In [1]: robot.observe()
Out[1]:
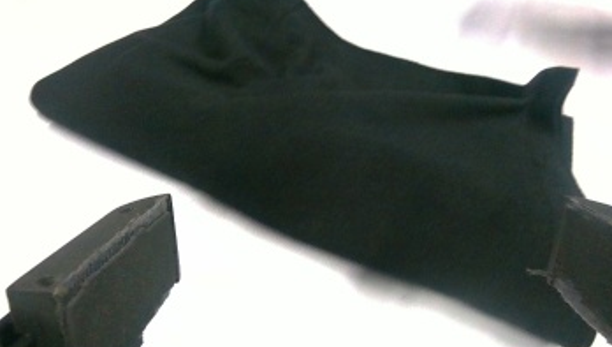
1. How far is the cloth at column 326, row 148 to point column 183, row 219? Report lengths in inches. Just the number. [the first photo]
3.7
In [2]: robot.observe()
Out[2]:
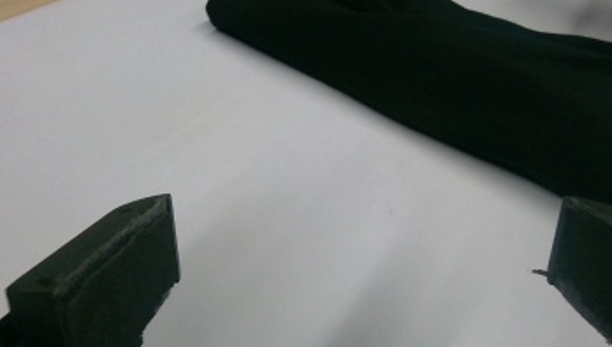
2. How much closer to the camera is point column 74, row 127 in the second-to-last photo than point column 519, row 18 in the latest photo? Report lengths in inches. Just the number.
4.1
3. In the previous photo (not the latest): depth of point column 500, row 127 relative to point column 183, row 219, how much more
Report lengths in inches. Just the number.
1.5
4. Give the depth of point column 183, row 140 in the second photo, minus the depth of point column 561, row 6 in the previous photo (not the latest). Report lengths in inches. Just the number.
-4.7
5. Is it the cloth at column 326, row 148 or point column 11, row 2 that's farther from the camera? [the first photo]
point column 11, row 2
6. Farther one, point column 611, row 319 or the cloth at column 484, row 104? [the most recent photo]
cloth at column 484, row 104
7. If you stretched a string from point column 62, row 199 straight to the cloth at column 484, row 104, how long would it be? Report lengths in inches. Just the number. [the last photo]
9.9
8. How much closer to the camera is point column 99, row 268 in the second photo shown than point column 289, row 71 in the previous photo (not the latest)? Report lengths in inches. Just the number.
8.7
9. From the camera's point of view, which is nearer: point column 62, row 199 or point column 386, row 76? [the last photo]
point column 62, row 199
